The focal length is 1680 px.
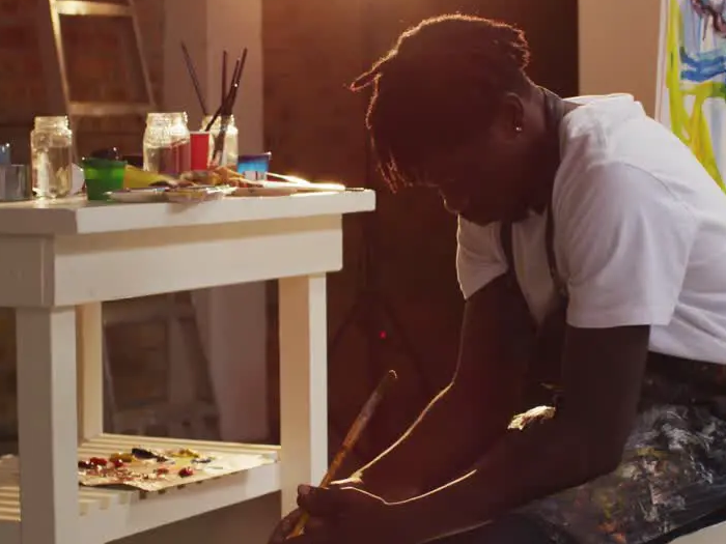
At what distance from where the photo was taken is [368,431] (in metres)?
4.55

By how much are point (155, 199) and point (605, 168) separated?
28.0 inches

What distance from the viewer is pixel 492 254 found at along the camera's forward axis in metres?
2.05

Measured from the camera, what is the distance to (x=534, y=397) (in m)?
2.07

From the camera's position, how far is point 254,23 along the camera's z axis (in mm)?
4788

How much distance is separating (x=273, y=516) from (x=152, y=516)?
72.7 inches

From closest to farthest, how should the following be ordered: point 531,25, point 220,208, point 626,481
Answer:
point 626,481
point 220,208
point 531,25

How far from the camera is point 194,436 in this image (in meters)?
4.57

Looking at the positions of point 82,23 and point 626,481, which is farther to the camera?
point 82,23

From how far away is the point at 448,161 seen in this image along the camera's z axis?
1.84 metres

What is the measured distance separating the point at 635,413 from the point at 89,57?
3.10 m

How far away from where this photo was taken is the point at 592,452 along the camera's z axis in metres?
1.76

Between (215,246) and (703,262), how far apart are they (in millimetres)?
762

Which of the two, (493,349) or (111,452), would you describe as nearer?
(493,349)

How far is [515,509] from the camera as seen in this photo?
1.80 metres

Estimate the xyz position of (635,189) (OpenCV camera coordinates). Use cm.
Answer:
(29, -9, 179)

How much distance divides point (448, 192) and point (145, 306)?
2770 mm

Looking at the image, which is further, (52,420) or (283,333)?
(283,333)

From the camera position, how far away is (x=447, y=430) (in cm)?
204

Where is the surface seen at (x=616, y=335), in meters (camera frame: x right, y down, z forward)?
(0.26, 0.07, 1.75)

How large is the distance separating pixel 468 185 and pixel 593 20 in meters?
2.06

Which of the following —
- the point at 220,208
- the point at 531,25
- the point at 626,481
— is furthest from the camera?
the point at 531,25

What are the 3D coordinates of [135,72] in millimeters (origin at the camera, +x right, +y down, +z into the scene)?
(-613, -540, 4559)
